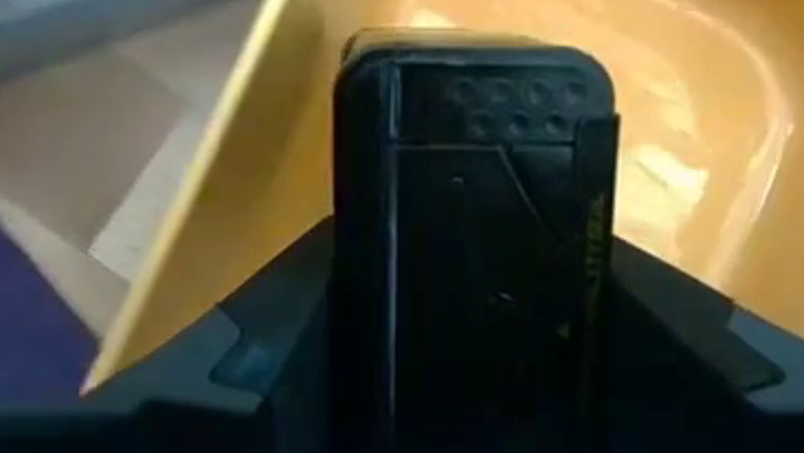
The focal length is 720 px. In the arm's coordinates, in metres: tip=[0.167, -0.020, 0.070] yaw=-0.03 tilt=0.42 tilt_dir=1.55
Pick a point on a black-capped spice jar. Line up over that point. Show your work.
Black-capped spice jar: at (475, 214)
Spot straight below the gripper: (464, 246)
Error right in the image ≈ -0.002 m
Error up in the image ≈ 0.007 m
Image right, in the arm's axes = (cos(yaw), sin(yaw)) = (cos(-0.03), sin(-0.03)) = (1.000, -0.030)
Image up, in the arm's axes = (-sin(yaw), cos(yaw)) = (0.030, 1.000)
Move = error right × image right + error up × image up = -0.002 × (1.000, -0.030) + 0.007 × (0.030, 1.000) = (-0.002, 0.007) m
Goal = tip + move = (0.167, -0.020) + (-0.002, 0.007) = (0.165, -0.013) m
Length of the move = √((-0.002)² + 0.007²) = 0.007 m
Lined up before moving (within 0.02 m)? 0.007 < 0.02, so yes
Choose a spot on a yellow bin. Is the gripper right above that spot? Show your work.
Yellow bin: at (574, 16)
Spot straight below the gripper: (464, 246)
Error right in the image ≈ 0.038 m
Error up in the image ≈ 0.053 m
Image right, in the arm's axes = (cos(yaw), sin(yaw)) = (cos(-0.03), sin(-0.03)) = (1.000, -0.030)
Image up, in the arm's axes = (-sin(yaw), cos(yaw)) = (0.030, 1.000)
Move = error right × image right + error up × image up = 0.038 × (1.000, -0.030) + 0.053 × (0.030, 1.000) = (0.040, 0.052) m
Goal = tip + move = (0.167, -0.020) + (0.040, 0.052) = (0.207, 0.032) m
Length of the move = √(0.040² + 0.052²) = 0.066 m
Lined up (within 0.02 m)? 0.066 ≥ 0.02, so no
